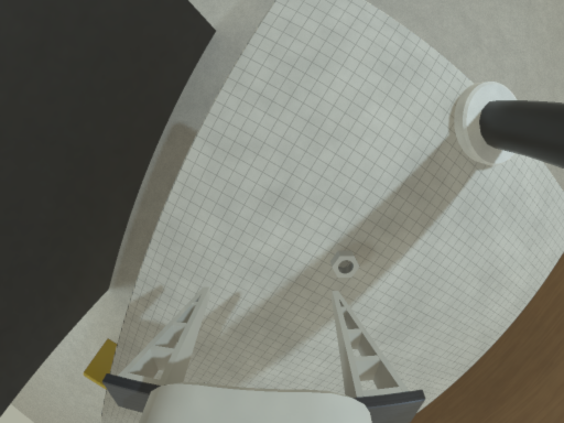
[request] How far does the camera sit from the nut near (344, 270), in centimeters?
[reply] approx. 30.0 cm
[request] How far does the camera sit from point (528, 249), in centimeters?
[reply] approx. 29.4 cm
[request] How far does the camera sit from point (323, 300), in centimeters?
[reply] approx. 32.0 cm
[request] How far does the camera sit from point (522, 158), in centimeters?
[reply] approx. 25.8 cm
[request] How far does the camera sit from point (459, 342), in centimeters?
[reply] approx. 34.3 cm
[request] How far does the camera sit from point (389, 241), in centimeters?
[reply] approx. 29.5 cm
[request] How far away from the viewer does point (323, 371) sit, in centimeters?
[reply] approx. 36.0 cm
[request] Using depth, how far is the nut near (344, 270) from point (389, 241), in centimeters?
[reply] approx. 5.8 cm
